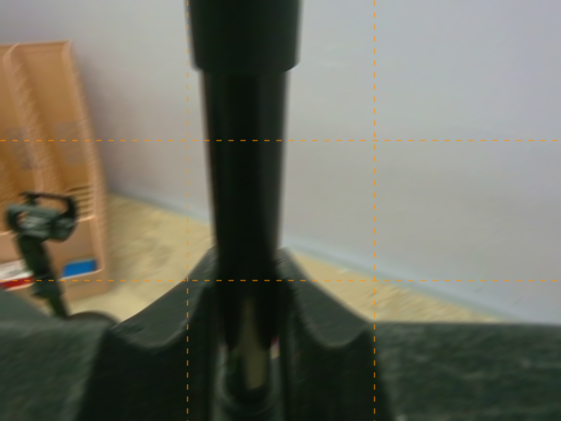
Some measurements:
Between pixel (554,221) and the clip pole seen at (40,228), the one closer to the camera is the clip pole seen at (40,228).
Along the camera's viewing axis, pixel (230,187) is 0.09 meters out.
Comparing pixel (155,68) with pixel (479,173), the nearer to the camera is pixel (479,173).
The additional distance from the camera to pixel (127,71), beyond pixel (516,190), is 0.15 meters.
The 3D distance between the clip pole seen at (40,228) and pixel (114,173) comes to 0.46 meters.
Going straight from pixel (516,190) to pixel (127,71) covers 0.59 meters.
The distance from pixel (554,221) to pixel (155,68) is 0.58 meters.
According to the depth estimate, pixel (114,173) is 0.74 meters from the camera.
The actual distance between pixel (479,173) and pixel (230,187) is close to 0.46 meters.
